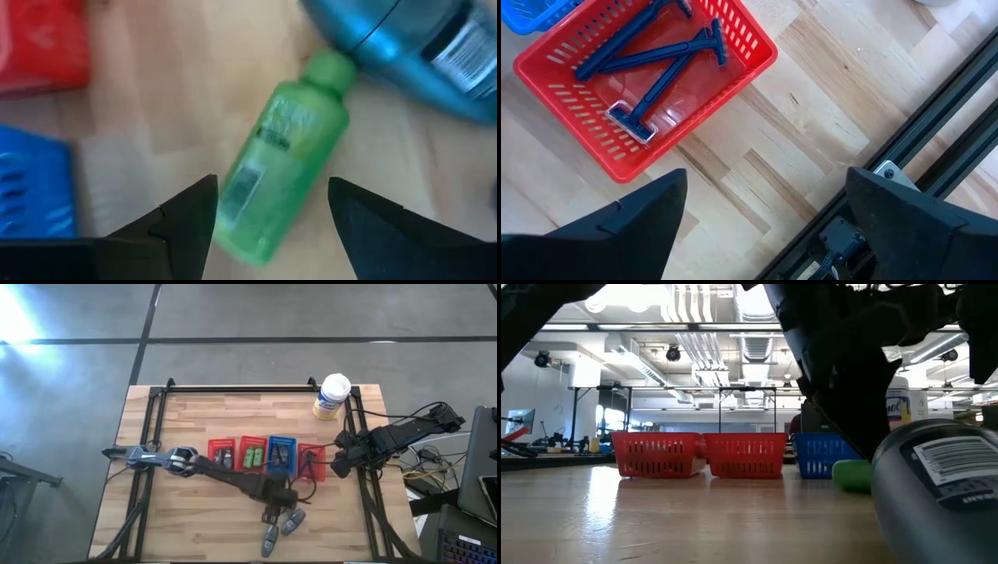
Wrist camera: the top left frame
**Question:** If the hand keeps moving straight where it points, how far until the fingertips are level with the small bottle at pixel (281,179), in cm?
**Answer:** The small bottle at pixel (281,179): 1.4 cm.

